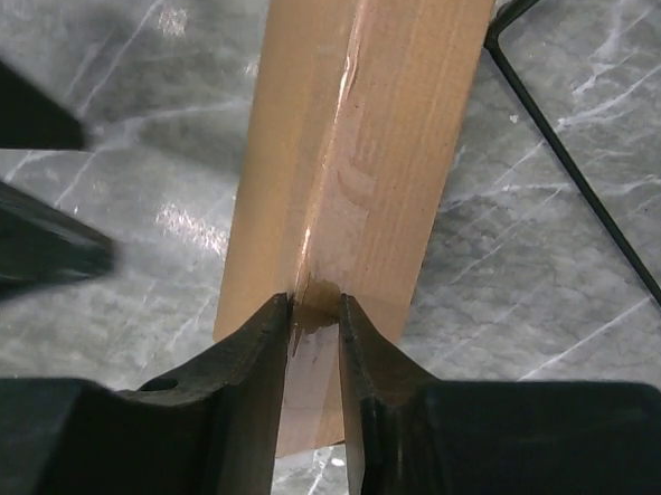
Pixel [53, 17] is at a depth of 9.2 in.
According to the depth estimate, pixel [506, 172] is 9.2 in from the camera.
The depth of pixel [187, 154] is 9.6 in.
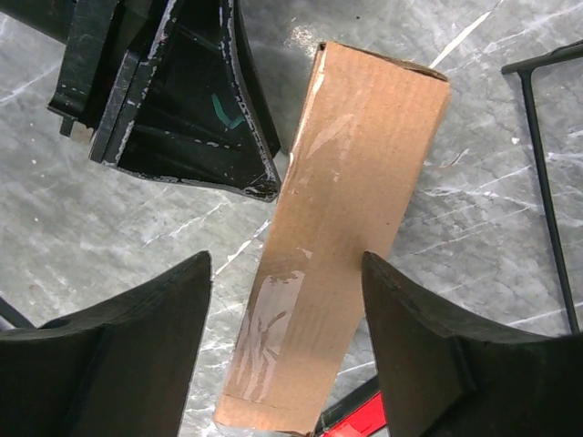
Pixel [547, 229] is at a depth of 9.1 in.
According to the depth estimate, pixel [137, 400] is 3.2 in from the camera.
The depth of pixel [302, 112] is 5.3 in.
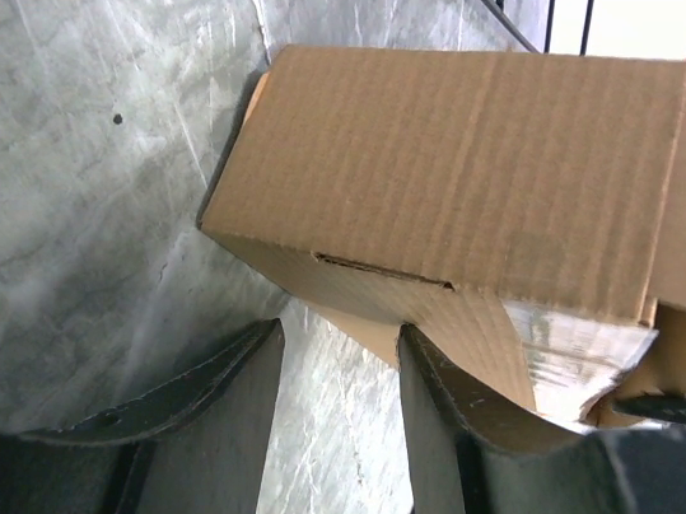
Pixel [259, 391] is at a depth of 4.9 in.
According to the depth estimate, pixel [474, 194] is 3.9 in from the camera.
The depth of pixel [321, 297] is 5.8 in.
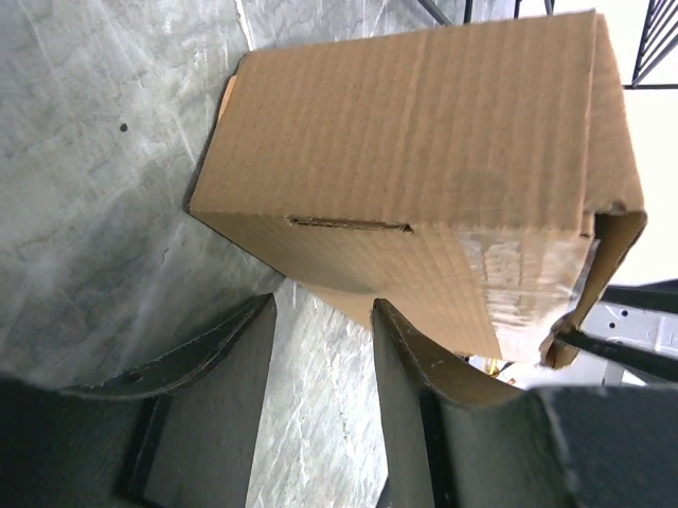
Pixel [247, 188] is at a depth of 4.1 in.
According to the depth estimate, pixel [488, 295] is 4.8 in from the camera.
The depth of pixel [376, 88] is 4.0 in.
